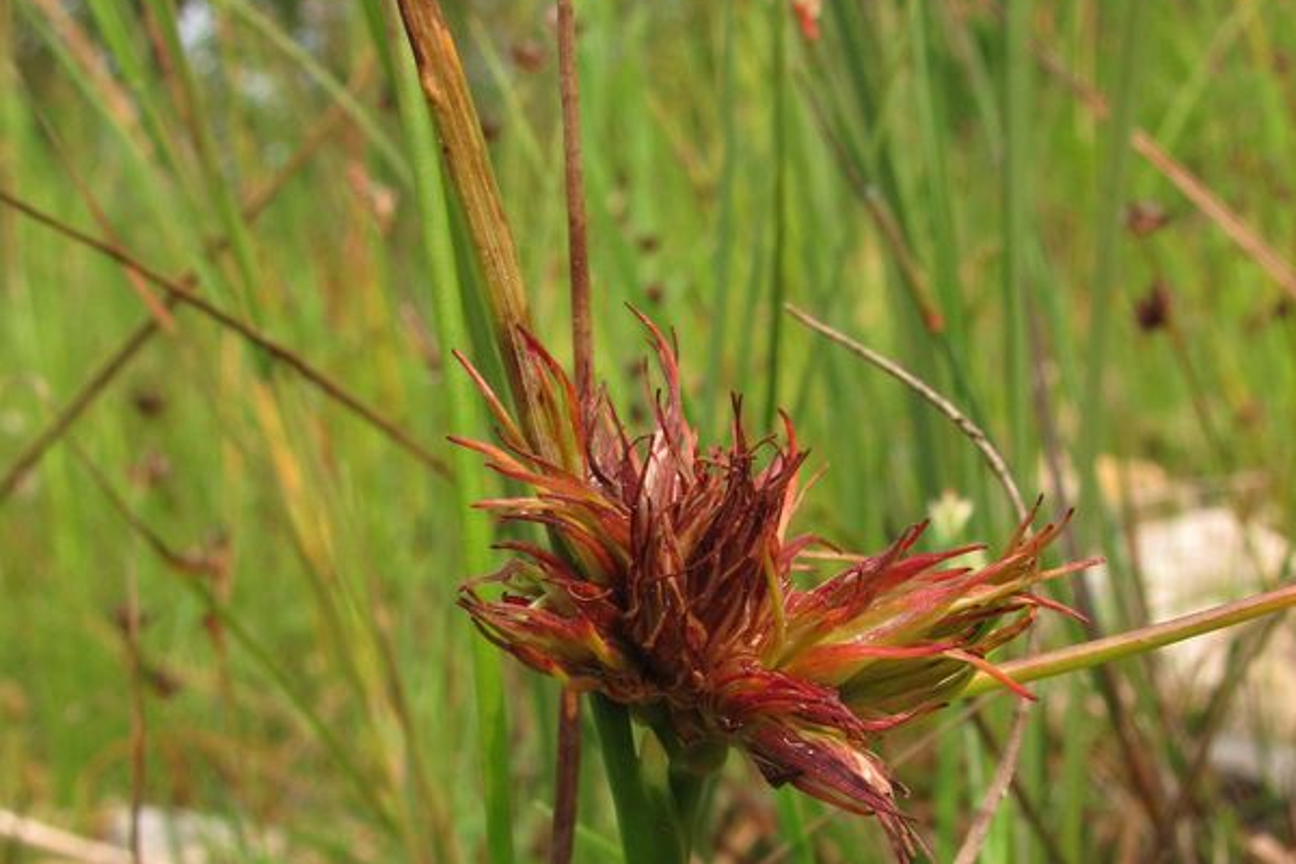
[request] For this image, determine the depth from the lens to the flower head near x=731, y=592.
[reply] Around 14.1 cm
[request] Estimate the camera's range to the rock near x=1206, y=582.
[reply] Around 38.2 cm
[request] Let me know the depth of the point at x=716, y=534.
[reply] Around 14.1 cm
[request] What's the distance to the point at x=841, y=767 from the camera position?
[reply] Around 14.2 cm
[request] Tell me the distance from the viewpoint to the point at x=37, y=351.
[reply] Around 50.2 cm
